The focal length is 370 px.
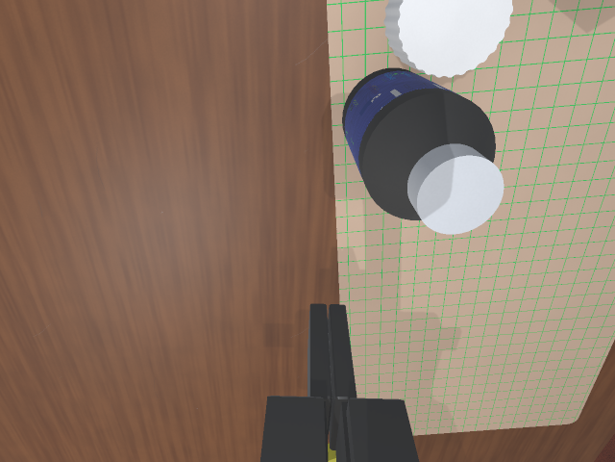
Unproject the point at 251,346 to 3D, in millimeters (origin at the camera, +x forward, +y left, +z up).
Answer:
(326, 49, -100)

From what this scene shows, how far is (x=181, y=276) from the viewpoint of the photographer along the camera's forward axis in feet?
0.94

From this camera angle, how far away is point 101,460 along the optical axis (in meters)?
0.41

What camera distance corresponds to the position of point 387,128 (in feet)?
0.49

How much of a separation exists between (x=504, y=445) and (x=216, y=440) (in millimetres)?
314

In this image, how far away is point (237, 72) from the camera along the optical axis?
0.22m

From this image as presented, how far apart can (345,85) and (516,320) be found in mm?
246

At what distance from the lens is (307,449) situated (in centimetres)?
8.4

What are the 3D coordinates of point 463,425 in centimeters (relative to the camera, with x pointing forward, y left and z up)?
(39.2, -16.3, -20.4)

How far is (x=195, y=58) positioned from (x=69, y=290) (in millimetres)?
203

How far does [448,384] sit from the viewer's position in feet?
1.18

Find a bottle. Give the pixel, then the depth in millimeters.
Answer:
(423, 151), 138 millimeters

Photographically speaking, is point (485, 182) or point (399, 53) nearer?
point (485, 182)

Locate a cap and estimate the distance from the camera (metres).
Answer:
(446, 33), 0.180 metres

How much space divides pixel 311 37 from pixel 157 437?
40.0cm

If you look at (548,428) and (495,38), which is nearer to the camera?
(495,38)

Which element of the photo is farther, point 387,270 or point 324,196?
point 387,270

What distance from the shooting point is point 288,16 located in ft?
0.67

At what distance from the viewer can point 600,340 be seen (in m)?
0.33
